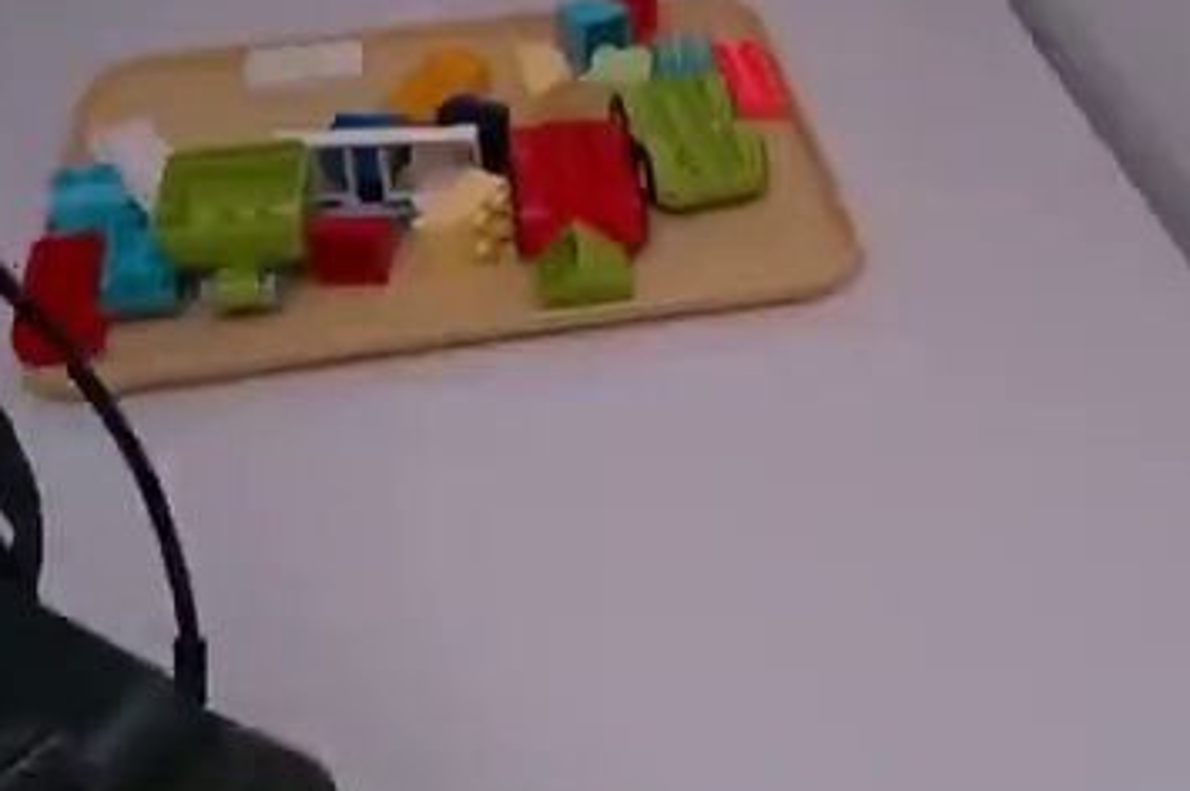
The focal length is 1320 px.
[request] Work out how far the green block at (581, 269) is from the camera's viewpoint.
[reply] 580 millimetres
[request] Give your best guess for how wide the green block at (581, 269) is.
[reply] 44 millimetres
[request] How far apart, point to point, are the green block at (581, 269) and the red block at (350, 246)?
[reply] 107 millimetres
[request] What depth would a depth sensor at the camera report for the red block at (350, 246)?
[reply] 594 millimetres
